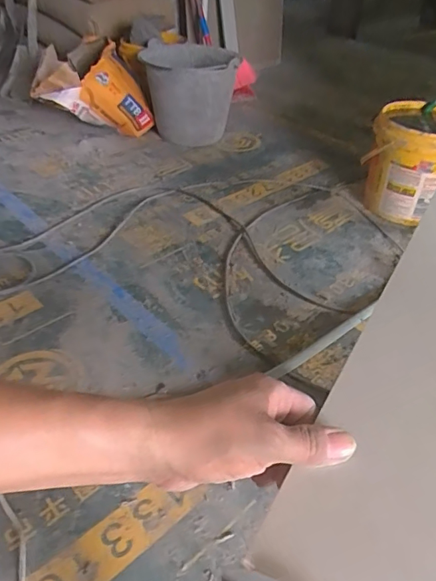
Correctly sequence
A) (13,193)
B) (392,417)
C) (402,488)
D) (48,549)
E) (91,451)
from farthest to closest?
1. (13,193)
2. (48,549)
3. (392,417)
4. (402,488)
5. (91,451)

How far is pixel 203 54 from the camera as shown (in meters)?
1.576

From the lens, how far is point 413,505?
28.6 centimetres

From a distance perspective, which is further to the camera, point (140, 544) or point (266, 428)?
point (140, 544)

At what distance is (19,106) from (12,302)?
1038 mm

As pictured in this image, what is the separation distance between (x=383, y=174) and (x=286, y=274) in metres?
0.400

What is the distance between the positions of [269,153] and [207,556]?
4.041 feet

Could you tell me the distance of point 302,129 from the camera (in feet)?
5.372

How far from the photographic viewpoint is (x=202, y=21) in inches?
78.25

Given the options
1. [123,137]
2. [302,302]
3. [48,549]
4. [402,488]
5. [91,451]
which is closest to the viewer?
[91,451]

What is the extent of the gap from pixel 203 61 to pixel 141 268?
911 millimetres

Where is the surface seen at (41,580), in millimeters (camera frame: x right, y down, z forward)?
(-207, 339, 551)

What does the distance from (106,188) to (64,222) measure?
205mm

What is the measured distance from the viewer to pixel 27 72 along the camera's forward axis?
1715mm

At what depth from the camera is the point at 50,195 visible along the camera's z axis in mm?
1249

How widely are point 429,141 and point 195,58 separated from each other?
2.831ft

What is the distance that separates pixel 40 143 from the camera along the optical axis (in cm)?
152.0

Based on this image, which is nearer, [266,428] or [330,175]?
[266,428]

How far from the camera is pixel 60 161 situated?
1.400 metres

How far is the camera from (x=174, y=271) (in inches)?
39.97

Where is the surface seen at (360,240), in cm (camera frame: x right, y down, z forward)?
(34.8, -12.3, 114.4)

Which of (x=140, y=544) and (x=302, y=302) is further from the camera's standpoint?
(x=302, y=302)

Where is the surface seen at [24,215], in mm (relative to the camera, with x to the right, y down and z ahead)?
(-479, -188, 1153)
